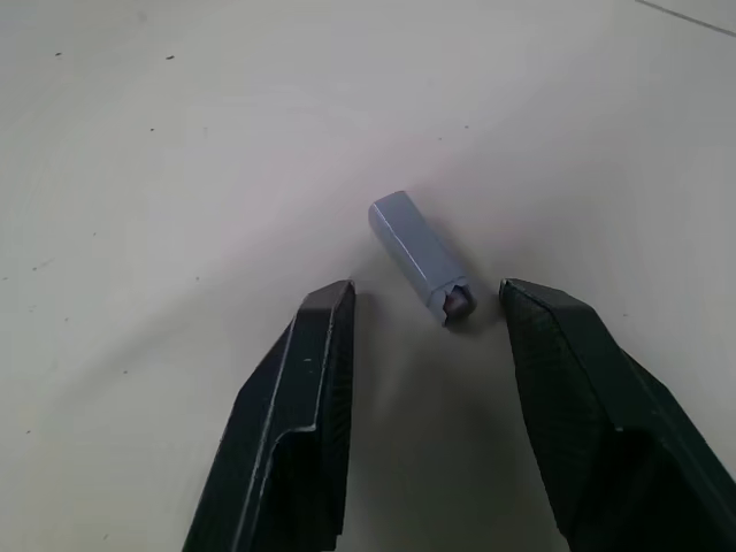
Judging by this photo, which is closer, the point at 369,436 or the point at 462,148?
the point at 369,436

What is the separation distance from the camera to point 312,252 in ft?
0.37

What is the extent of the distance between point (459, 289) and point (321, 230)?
0.04 metres

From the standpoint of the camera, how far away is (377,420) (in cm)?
9.2

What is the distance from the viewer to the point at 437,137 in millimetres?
130

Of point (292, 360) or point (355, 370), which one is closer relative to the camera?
point (292, 360)

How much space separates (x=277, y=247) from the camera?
113 millimetres

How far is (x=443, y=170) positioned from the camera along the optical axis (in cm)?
12.3

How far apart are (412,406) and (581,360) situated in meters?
0.04

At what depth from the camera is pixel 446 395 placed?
3.73 inches

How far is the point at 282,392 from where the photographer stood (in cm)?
6.4

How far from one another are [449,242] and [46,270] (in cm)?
10.2

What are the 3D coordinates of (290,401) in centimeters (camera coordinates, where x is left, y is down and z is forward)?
(1.0, 1.7, 6.2)

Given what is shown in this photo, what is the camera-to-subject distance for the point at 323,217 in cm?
11.6

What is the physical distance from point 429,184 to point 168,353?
0.253ft

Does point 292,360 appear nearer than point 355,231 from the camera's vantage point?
Yes

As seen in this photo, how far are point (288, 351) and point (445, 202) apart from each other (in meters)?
0.07

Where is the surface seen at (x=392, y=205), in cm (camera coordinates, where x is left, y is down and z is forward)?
(-0.7, -1.7, 11.1)

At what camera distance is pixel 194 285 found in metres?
0.11

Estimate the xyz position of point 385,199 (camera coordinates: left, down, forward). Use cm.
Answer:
(-0.6, -1.9, 11.2)

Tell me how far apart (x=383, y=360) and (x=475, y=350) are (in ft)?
0.07
